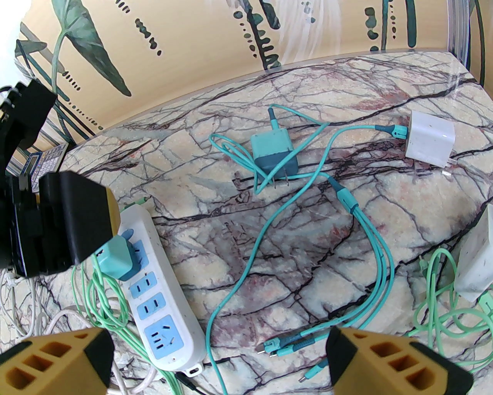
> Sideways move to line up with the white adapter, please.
Just about 0.199 m to the right.
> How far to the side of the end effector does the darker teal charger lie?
Something like 0.047 m to the right.
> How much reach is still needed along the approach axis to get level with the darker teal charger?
Looks like 0.179 m.
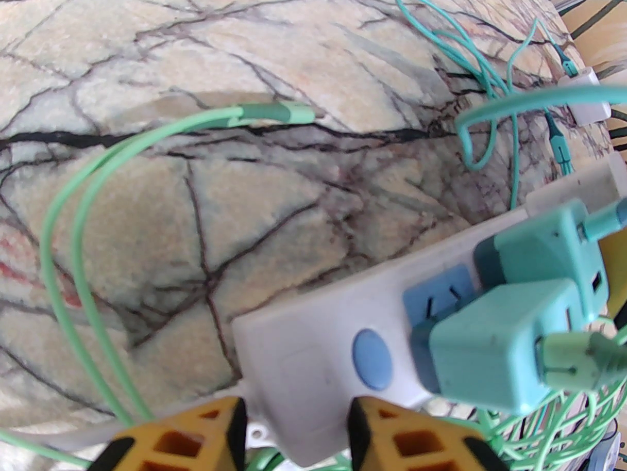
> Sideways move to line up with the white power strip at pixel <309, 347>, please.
Just about 0.008 m to the right.
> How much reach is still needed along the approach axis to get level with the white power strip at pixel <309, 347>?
Looks like 0.009 m.
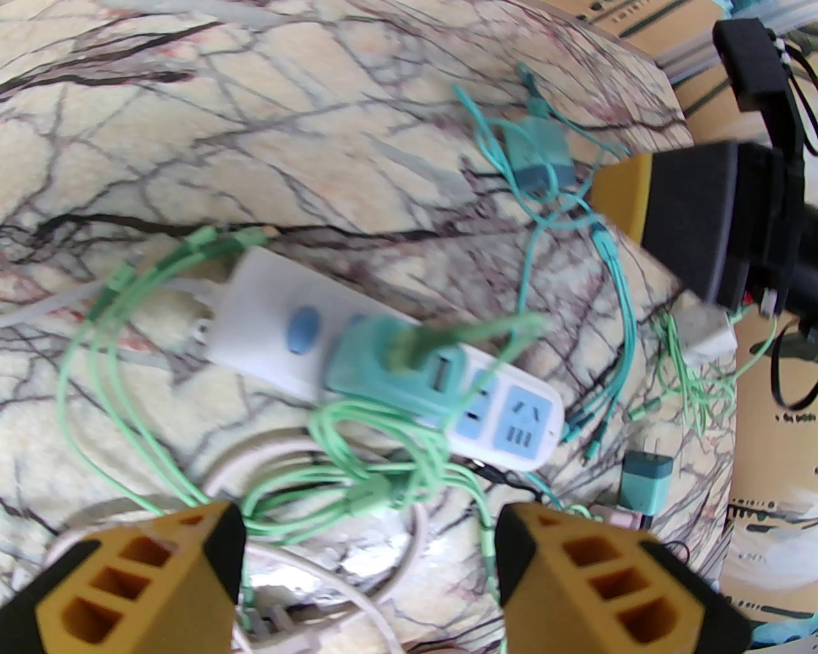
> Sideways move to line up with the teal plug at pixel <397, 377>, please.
Just about 0.016 m to the right.
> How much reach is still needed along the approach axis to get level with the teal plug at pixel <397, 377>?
Looks like 0.056 m.
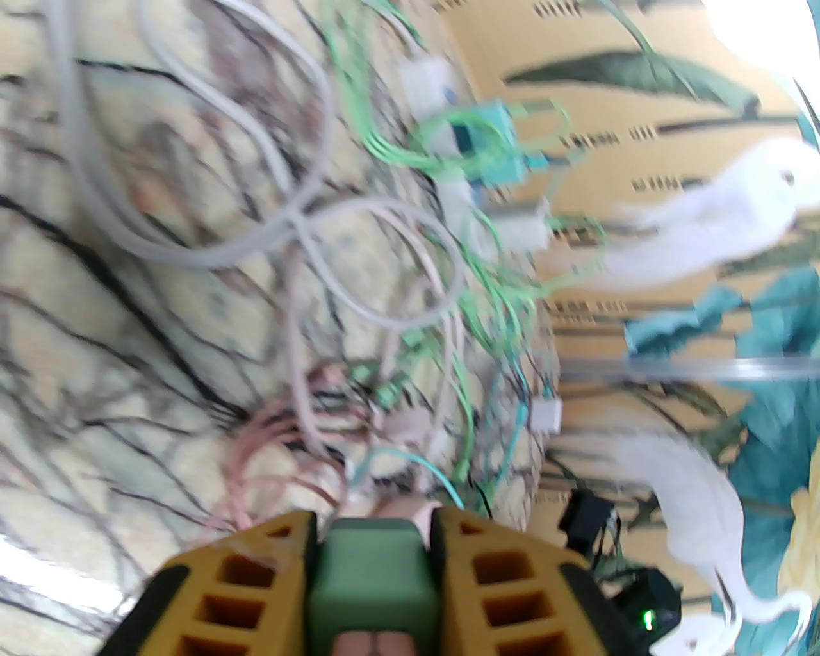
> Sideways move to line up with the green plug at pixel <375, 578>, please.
Just about 0.005 m to the right.
